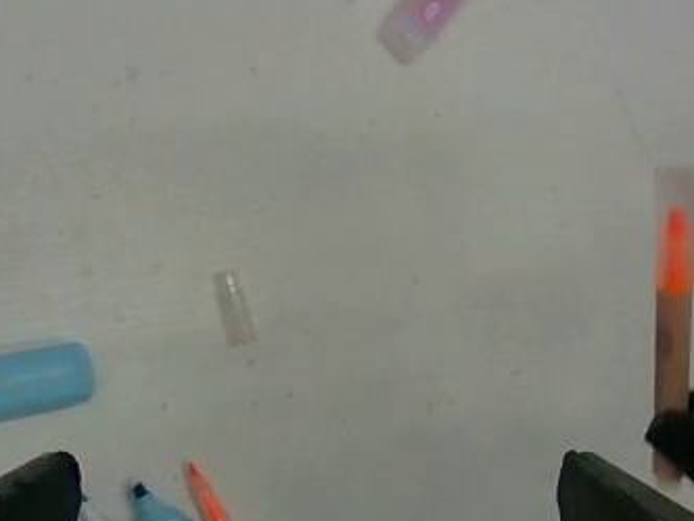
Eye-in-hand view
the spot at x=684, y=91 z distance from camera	57 cm.
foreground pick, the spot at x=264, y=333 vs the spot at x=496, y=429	The spot at x=264, y=333.
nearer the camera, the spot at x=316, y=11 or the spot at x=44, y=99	The spot at x=44, y=99.
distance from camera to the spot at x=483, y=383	43 cm.
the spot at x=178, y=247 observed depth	36 cm.
